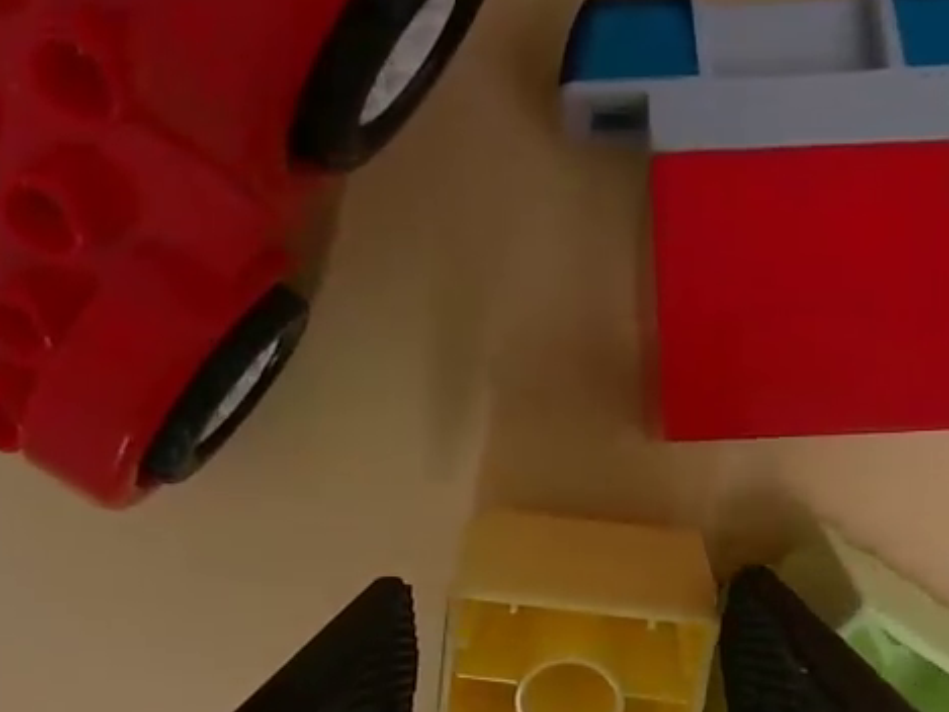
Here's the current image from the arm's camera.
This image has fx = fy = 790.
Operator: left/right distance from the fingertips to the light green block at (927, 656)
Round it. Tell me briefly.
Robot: It's 4 cm to the right.
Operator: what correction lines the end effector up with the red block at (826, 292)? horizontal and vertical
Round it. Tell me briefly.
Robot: Just 3 cm to the right and 4 cm up.
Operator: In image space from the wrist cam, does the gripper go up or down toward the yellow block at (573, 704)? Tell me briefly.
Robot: Nudge it down.
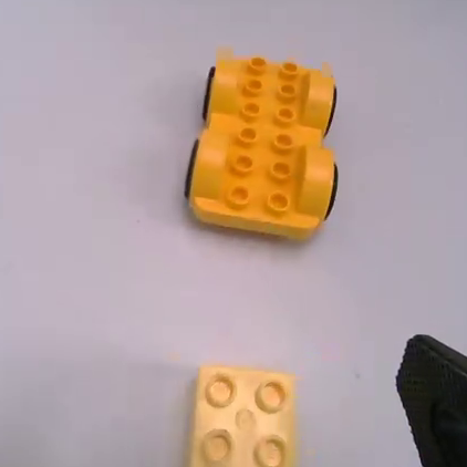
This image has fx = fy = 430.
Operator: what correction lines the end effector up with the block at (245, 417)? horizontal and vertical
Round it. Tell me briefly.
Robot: Just 2 cm to the right and 5 cm down.
